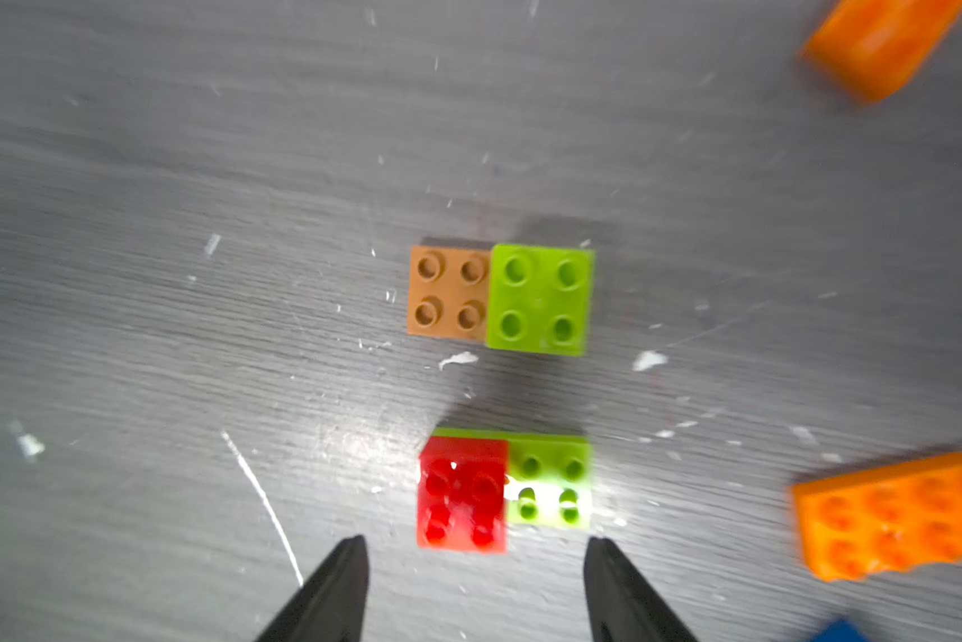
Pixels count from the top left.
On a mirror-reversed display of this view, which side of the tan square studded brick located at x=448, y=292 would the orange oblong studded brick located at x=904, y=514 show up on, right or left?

left

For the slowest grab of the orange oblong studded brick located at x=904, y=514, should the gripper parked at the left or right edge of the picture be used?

left

